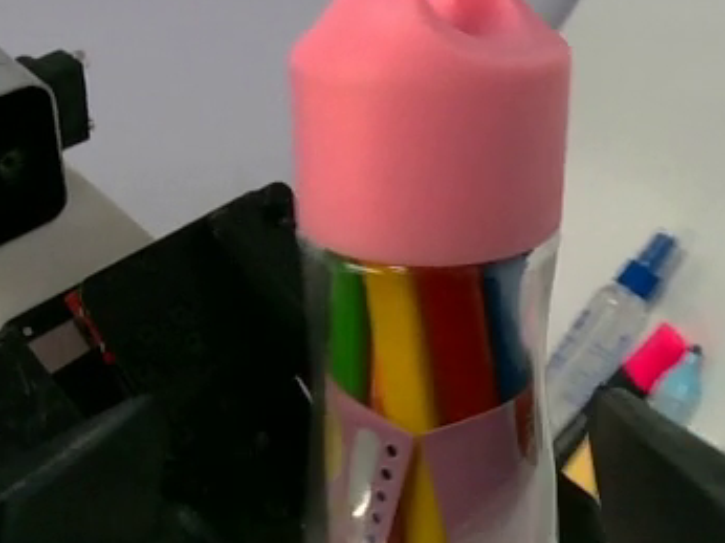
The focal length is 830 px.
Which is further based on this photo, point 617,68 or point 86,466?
point 617,68

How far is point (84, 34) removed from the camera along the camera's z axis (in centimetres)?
66.2

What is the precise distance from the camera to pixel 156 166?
2.311 feet

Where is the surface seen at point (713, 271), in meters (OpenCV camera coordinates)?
(0.191, 0.000, 0.441)

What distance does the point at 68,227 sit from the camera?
0.217m

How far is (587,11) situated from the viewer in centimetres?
71.3

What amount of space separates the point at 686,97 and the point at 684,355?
20.1 centimetres

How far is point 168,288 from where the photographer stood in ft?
0.679

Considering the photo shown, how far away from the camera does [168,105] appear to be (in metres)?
0.693

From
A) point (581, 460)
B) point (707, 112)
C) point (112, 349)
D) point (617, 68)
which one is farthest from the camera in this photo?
point (617, 68)

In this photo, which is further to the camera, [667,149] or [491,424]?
[667,149]

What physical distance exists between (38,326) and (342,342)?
0.098 meters

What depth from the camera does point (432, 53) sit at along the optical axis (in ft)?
0.356

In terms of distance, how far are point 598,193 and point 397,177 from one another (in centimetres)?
48.6

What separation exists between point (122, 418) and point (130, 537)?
0.020 metres

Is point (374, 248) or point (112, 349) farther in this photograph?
point (112, 349)

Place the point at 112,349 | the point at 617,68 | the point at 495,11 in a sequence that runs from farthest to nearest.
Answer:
the point at 617,68 → the point at 112,349 → the point at 495,11

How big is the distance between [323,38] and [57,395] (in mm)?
101

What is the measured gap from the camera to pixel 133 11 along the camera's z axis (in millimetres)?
666

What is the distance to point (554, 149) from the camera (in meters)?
0.122

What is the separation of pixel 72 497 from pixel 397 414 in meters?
0.049

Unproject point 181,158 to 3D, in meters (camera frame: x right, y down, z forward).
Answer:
(-0.151, -0.094, 0.708)

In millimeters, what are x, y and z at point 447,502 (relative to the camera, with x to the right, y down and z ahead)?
(14, 38, 134)
